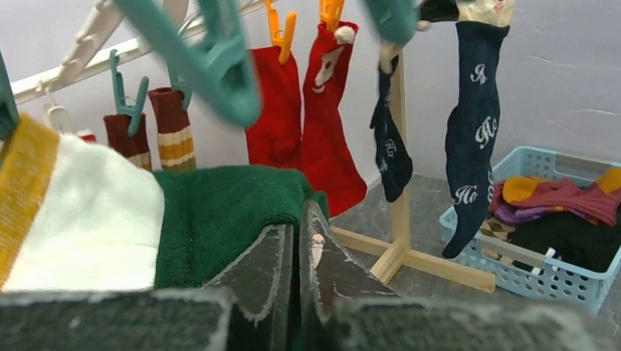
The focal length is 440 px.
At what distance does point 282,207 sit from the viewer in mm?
131

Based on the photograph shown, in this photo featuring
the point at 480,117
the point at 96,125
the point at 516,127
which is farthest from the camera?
the point at 516,127

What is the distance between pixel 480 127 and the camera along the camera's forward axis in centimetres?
36.9

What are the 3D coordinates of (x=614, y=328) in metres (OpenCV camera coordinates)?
(0.359, 0.181, 0.522)

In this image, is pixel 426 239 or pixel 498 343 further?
pixel 426 239

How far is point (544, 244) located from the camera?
24.19 inches

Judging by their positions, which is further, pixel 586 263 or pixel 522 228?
pixel 522 228

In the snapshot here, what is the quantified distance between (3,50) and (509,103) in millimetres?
743

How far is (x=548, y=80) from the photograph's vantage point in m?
0.708

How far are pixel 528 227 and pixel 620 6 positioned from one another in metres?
0.339

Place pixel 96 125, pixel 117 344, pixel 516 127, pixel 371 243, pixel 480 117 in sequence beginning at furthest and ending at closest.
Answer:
pixel 516 127 > pixel 371 243 > pixel 96 125 > pixel 480 117 > pixel 117 344

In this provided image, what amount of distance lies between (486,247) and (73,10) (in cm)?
56.5

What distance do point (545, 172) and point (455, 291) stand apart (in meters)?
0.309

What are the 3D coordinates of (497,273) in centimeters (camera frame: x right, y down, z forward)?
(25.1, 13.1, 59.0)

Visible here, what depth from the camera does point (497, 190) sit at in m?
0.703

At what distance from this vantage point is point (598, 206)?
615 millimetres

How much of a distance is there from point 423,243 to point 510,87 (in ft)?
1.027

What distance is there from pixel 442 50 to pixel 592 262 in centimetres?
44.5

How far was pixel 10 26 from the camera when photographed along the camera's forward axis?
41.0 cm

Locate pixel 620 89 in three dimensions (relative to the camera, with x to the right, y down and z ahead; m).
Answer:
(0.464, -0.129, 0.646)

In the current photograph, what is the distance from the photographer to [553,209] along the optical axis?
0.640 meters

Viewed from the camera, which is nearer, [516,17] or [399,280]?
[399,280]

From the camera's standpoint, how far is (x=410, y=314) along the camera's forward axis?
0.034m
